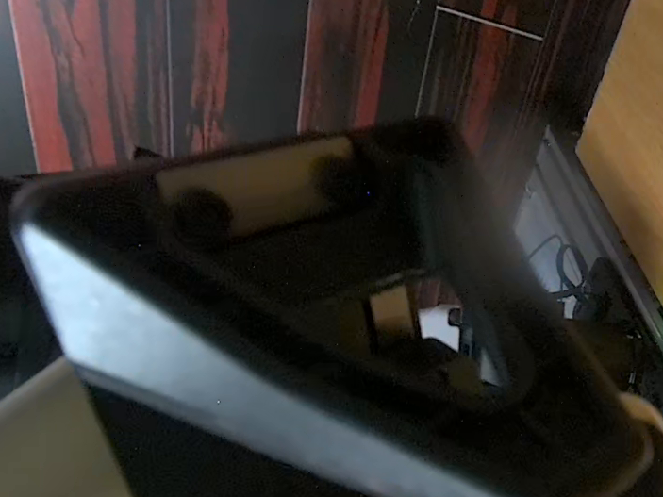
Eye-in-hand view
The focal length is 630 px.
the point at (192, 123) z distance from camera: 71.0 cm
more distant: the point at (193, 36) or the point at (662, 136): The point at (193, 36)
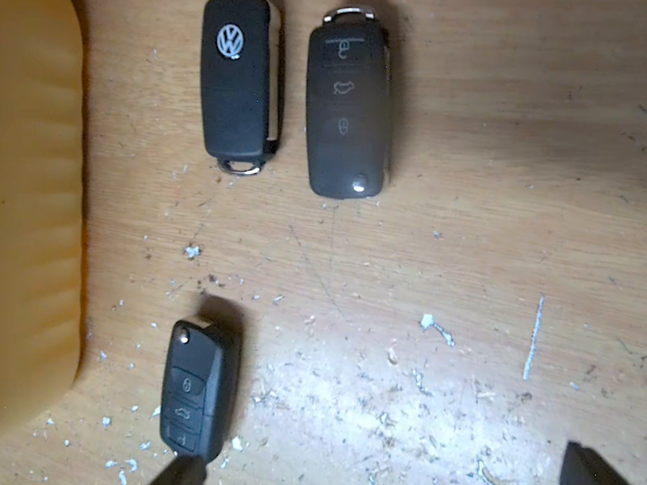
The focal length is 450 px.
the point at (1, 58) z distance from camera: 19.3 cm
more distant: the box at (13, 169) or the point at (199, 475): The box at (13, 169)
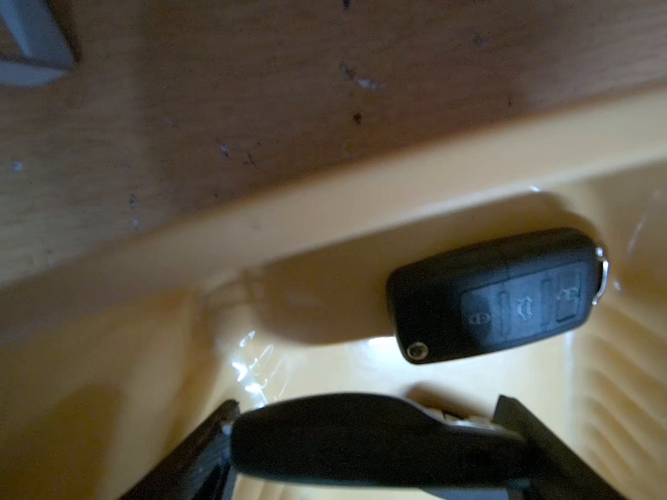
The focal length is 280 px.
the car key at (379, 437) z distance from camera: 6.7 cm
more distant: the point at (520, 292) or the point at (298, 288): The point at (298, 288)
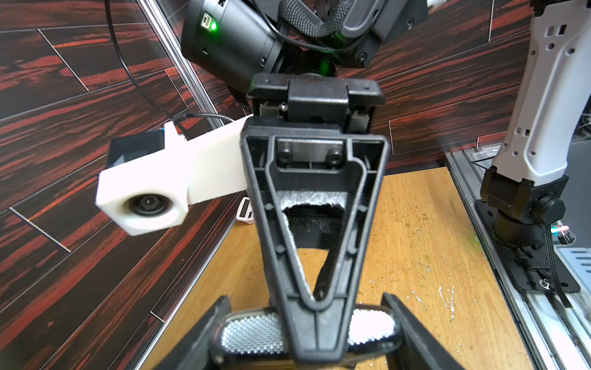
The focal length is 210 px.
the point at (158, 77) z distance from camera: 60.0 cm
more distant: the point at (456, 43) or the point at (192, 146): The point at (456, 43)
